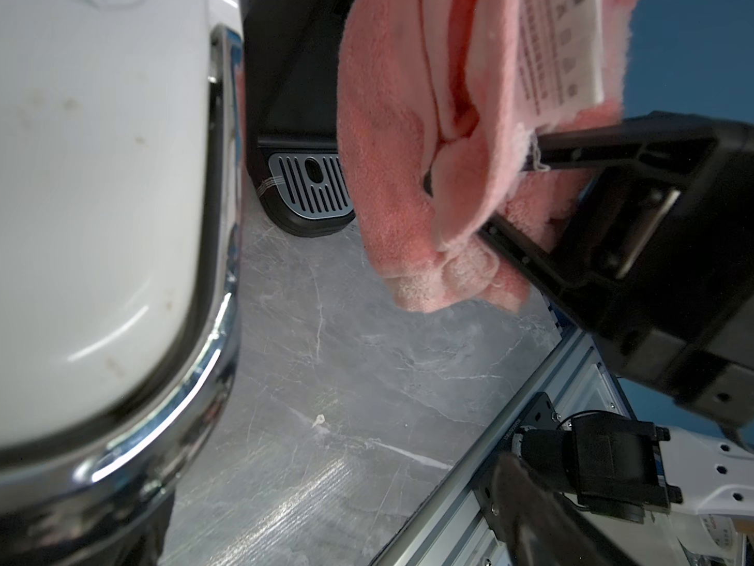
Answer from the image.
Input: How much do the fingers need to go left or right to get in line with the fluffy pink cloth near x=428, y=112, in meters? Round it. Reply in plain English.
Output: Measured left/right from the fingertips, the fluffy pink cloth near x=428, y=112 sits 0.03 m to the right.
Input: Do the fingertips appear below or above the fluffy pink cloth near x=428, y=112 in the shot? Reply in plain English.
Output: In the shot, the fingertips are below the fluffy pink cloth near x=428, y=112.
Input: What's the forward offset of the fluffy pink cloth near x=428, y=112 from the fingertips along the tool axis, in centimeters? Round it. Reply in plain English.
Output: Along the tool axis, the fluffy pink cloth near x=428, y=112 sits beyond the tool tip by 7 cm.
